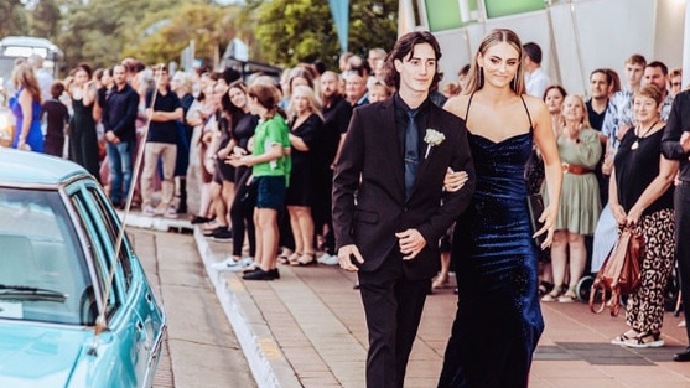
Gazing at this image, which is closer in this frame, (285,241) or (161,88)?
(285,241)

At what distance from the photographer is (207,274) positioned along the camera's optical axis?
1515 centimetres

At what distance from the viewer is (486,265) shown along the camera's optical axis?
6880 mm

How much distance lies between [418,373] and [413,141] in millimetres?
2552

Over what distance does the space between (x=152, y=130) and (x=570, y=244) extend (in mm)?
8746

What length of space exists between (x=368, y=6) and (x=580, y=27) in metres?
38.5

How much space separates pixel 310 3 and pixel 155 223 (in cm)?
4050

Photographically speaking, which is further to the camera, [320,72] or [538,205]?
[320,72]

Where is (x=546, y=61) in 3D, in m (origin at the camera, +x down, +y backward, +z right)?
(-1.92, -20.45, 2.93)

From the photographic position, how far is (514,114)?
6.83 meters

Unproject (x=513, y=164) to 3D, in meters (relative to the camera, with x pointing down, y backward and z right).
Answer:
(-0.14, -6.81, 0.81)

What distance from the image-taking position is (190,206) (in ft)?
68.8

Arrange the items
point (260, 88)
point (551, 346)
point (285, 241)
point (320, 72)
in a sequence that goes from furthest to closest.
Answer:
point (320, 72)
point (285, 241)
point (260, 88)
point (551, 346)

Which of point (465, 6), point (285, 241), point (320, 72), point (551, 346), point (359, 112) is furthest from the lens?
point (465, 6)

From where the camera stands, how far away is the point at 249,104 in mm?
14441

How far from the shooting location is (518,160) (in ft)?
22.3

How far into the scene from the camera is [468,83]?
6932 millimetres

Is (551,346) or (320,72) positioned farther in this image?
(320,72)

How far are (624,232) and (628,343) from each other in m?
0.82

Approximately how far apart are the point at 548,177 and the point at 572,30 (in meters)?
12.4

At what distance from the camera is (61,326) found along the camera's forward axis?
507 centimetres

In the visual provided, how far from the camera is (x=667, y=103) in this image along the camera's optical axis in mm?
11488

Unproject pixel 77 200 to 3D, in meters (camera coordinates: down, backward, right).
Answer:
(0.03, -5.79, -1.10)
